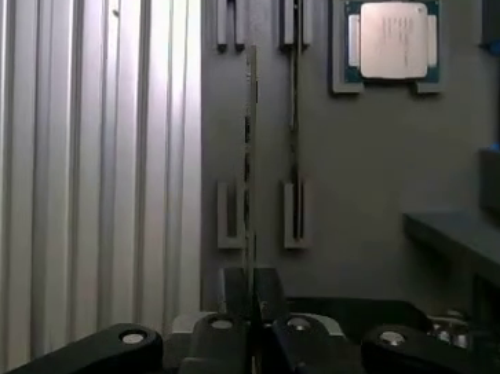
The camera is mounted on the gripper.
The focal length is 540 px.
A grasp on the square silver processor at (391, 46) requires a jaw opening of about 5 cm.
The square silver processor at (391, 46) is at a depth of 30 cm.
